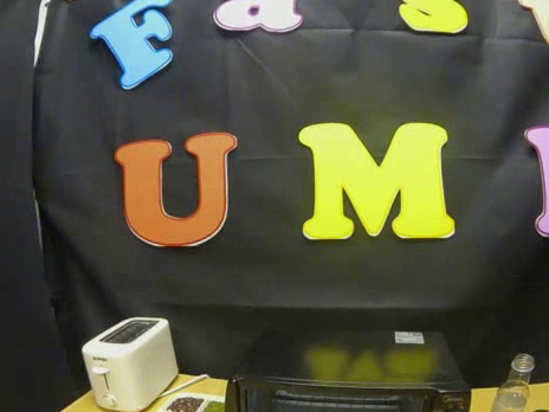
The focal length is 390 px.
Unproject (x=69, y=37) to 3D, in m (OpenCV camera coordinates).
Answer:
(-0.581, -0.609, 0.911)

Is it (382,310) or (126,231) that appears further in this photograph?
(126,231)

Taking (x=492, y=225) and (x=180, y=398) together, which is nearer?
(x=180, y=398)

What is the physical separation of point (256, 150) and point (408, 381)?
0.625m

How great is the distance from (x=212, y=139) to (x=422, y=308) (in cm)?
63.5

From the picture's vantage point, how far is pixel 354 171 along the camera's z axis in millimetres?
816

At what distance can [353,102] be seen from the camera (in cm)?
82.4

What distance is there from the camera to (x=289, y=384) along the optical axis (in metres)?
0.417

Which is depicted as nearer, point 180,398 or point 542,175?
point 180,398

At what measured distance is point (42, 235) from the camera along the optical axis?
84.1 centimetres

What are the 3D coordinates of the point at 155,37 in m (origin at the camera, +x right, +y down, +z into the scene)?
(-0.296, -0.525, 0.885)

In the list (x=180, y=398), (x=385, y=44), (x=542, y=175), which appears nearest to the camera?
(x=180, y=398)

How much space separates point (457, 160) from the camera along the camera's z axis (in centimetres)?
77.9

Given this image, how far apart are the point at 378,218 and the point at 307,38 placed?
0.512 m

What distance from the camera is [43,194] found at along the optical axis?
2.782ft

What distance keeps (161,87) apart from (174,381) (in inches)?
31.42

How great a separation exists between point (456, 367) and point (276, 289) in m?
0.458

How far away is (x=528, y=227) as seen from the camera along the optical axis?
719mm

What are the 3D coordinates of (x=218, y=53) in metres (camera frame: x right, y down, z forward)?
(-0.128, -0.435, 0.867)

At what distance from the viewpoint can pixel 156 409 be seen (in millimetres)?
595

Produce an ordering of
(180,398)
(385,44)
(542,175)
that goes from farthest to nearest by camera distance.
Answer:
(385,44), (542,175), (180,398)

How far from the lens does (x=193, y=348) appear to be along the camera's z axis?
81.0 centimetres

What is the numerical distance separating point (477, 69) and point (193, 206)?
79.0cm
